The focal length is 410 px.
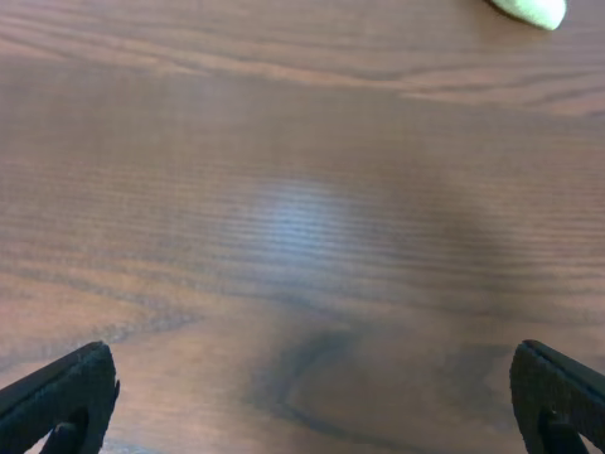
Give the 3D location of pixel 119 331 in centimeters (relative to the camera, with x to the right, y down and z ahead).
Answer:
(-9.1, 5.2, 20.3)

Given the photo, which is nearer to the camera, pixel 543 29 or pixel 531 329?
pixel 531 329

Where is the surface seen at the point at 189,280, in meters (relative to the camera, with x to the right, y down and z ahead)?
(-0.060, 0.029, 0.219)

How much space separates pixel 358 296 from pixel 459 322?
2.14 inches

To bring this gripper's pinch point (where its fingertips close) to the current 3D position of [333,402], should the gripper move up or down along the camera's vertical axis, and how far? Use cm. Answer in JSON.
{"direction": "down", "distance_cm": 4.8}

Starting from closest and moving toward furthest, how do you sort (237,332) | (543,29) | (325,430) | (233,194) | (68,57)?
(325,430) → (237,332) → (233,194) → (68,57) → (543,29)

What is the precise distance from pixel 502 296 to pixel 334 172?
4.79 inches

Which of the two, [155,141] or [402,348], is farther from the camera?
[155,141]

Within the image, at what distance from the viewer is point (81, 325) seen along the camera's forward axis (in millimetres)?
203

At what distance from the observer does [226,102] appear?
28.6cm

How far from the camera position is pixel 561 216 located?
0.25 metres

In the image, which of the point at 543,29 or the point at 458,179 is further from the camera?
the point at 543,29

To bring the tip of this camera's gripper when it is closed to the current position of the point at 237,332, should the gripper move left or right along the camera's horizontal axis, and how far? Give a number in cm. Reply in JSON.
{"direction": "left", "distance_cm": 3.3}

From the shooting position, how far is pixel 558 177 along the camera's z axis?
10.60 inches

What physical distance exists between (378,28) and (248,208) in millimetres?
207

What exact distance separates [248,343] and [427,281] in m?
0.10

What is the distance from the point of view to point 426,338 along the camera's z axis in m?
0.21

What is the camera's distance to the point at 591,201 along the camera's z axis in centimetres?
26.0

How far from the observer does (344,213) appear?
9.65 inches

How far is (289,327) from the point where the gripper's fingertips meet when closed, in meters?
0.12

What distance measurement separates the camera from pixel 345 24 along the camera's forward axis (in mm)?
340

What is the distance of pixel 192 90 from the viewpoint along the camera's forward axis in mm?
291

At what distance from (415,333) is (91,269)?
0.571 feet

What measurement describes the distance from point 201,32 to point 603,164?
1.025 feet

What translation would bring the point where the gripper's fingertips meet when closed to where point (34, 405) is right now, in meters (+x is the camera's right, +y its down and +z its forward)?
(-0.049, -0.003, -0.022)

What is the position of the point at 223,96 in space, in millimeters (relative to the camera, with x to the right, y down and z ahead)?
(-56, -93, 290)

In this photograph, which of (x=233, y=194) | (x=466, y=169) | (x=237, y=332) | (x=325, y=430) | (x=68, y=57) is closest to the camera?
(x=325, y=430)
